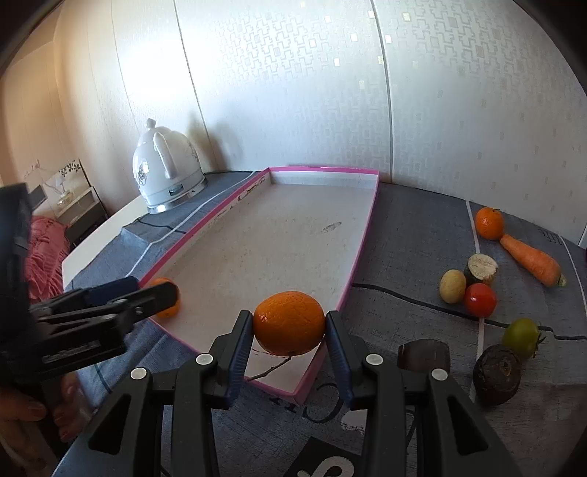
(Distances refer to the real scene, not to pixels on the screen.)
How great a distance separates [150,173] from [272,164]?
0.792ft

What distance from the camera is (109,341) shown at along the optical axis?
77 mm

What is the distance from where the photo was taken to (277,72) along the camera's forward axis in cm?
27.3

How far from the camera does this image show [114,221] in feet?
1.520

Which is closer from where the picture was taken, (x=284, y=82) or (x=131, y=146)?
(x=284, y=82)

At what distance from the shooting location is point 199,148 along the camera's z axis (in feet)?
1.580

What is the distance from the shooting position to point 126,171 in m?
0.826

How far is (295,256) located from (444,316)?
15.0 centimetres

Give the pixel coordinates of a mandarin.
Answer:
[489,223]

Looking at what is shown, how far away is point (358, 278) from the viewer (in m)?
0.187

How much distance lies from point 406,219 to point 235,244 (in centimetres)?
20.2

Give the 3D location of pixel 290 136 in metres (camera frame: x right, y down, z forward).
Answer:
(0.002, -0.206, 0.349)

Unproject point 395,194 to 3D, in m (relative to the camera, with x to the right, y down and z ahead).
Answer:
(0.148, -0.086, 0.281)

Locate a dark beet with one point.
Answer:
[496,374]

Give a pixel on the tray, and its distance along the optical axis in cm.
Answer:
(330, 251), 22.1 cm

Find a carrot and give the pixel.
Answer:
(532,259)

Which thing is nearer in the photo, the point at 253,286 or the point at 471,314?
the point at 471,314

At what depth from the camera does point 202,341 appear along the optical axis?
0.166 metres

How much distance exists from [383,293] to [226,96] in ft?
1.414

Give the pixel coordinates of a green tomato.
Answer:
(522, 333)

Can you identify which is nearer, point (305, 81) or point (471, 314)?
point (471, 314)

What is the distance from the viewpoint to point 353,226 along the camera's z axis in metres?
0.245
